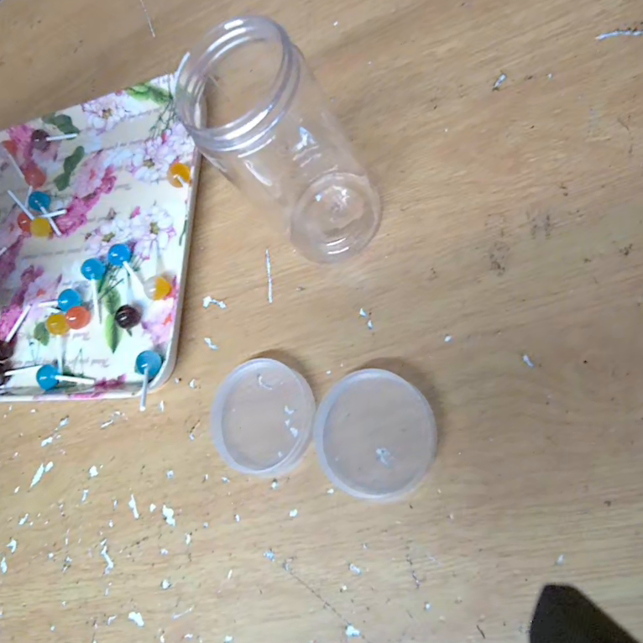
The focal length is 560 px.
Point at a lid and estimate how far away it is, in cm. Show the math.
Pixel: (373, 420)
Opposite edges: (347, 492), (403, 379)
Size in the image = √((403 - 347)² + (492 - 379)²) = 126 px
Real size ≈ 5.5 cm
Distance from the camera = focal length × real size / size in the image = 560 × 5.5 / 126 = 24.4 cm
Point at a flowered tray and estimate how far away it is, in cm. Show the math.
Pixel: (66, 192)
Opposite edges: (33, 120), (33, 400)
Size in the image = 400 - 120 = 280 px
Real size ≈ 21.7 cm
Distance from the camera = focal length × real size / size in the image = 560 × 21.7 / 280 = 43.4 cm
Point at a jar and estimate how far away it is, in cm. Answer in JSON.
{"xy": [245, 60], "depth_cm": 22.4}
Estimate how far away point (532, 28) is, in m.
0.29
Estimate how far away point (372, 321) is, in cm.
28.2
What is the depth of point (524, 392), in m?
0.24
